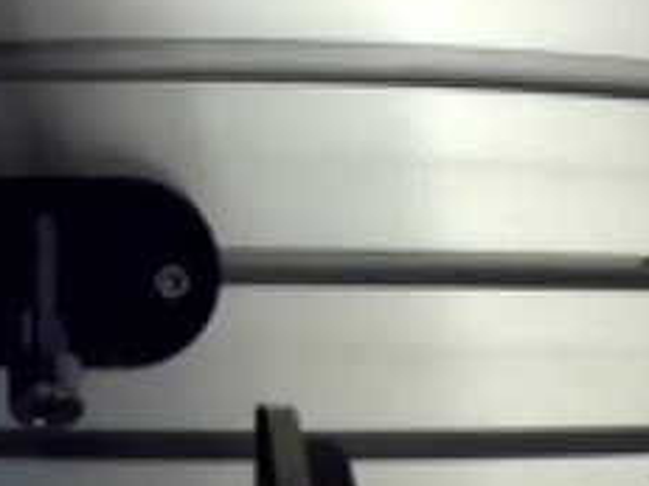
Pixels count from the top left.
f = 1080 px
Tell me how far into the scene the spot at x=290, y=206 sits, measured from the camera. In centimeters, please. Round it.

around 26 cm

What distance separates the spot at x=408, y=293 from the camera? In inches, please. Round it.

around 11 in

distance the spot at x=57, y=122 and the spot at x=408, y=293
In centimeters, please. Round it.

around 9 cm

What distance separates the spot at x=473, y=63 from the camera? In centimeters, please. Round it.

around 25 cm

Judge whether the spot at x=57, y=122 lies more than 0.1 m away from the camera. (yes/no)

yes

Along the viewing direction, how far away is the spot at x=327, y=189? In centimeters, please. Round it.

around 25 cm

